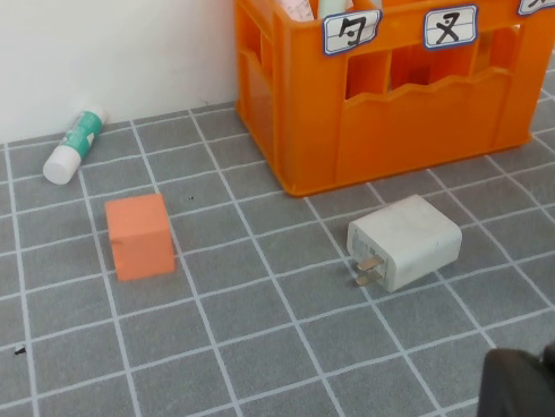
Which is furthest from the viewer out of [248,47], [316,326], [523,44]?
[248,47]

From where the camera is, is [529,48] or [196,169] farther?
[196,169]

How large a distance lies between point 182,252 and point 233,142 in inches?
5.33

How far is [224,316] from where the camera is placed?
40.3 centimetres

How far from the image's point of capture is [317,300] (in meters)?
0.413

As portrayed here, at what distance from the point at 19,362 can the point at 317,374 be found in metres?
0.165

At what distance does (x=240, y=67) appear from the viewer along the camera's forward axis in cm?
53.7

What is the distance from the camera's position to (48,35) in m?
0.510

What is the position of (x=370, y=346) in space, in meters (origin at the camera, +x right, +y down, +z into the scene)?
(0.053, 0.078, 0.386)

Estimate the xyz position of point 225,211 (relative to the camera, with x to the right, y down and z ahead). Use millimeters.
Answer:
(-37, 2, 483)

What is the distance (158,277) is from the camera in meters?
0.430

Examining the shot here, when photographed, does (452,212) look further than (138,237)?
Yes

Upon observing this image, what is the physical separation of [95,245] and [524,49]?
0.319m

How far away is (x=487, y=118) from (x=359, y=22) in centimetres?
14.8

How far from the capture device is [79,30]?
1.689 ft

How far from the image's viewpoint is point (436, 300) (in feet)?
1.356

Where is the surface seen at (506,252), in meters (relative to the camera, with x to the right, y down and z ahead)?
(0.148, 0.028, 0.447)

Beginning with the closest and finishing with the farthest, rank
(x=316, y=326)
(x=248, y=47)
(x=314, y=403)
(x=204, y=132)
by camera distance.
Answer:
(x=314, y=403)
(x=316, y=326)
(x=248, y=47)
(x=204, y=132)

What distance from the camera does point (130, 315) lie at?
404mm

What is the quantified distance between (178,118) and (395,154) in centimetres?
19.4

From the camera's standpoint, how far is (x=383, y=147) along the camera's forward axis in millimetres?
486

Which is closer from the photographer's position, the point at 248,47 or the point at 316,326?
the point at 316,326

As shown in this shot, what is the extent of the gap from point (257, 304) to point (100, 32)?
253 mm
